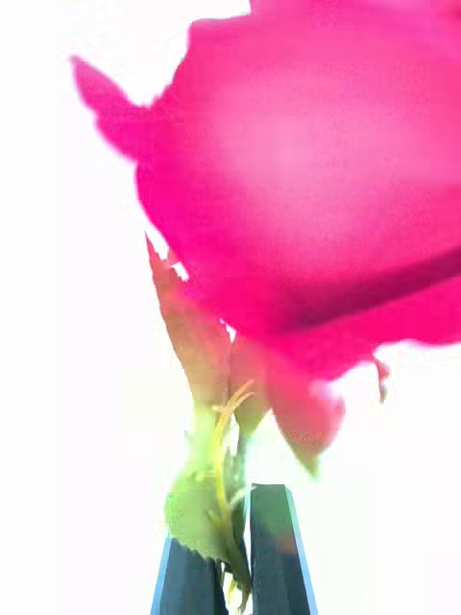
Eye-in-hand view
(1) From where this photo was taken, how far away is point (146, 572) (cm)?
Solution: 18.7 cm
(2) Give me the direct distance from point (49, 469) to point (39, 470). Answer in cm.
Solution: 0.5 cm
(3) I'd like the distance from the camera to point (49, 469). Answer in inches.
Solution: 6.9 in
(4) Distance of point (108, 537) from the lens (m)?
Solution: 0.183 m
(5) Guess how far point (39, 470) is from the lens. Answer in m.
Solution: 0.175 m
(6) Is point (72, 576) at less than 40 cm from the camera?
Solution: yes
